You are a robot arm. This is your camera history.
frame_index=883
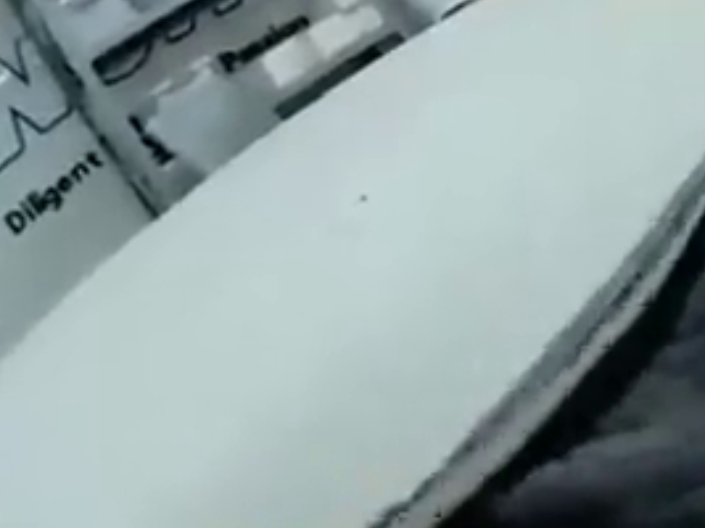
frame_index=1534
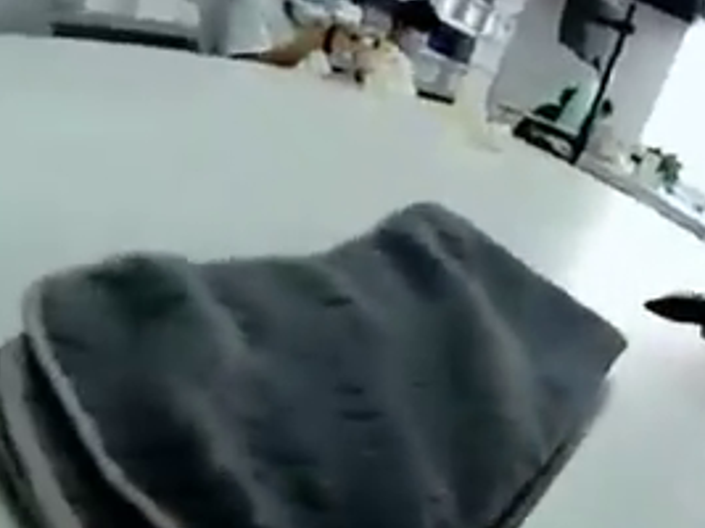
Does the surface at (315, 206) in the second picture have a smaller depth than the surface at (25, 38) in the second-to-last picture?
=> yes
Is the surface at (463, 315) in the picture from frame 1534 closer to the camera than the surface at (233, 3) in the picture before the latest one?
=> yes
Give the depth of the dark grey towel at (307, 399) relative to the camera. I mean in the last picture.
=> ~20.2 cm
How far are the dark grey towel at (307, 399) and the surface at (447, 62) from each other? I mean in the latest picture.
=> ~459.2 cm
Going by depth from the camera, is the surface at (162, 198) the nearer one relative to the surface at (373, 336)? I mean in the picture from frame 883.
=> no
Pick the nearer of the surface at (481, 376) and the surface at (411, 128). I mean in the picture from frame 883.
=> the surface at (481, 376)
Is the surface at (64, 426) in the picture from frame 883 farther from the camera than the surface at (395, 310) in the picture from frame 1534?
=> yes
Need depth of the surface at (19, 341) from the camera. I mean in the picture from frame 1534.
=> ~16.6 cm
